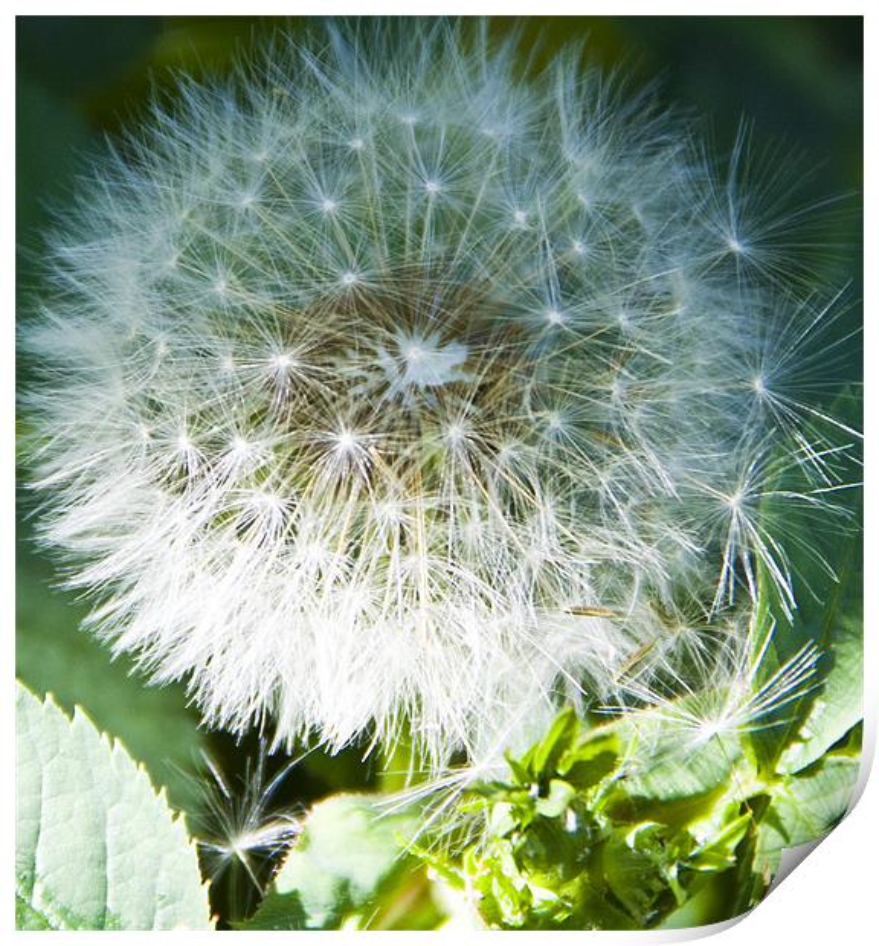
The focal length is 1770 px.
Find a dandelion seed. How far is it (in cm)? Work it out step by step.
Position in the image: (420, 394)
Opposite edges: (23, 339), (847, 443)
Size in the image = sqrt((847 - 23)^2 + (443 - 339)^2) = 831 px
Real size ≈ 4.7 cm
Depth = focal length * real size / size in the image = 1770 * 4.7 / 831 = 10.0 cm
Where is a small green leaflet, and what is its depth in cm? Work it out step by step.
Position in the image: (338, 867)
Opposite edges: (241, 928), (411, 814)
Size in the image = sqrt((411 - 241)^2 + (928 - 814)^2) = 205 px
Real size ≈ 1.2 cm
Depth = focal length * real size / size in the image = 1770 * 1.2 / 205 = 10.4 cm
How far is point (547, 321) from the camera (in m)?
0.099
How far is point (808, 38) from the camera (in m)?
0.101
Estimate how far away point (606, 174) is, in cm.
10.0
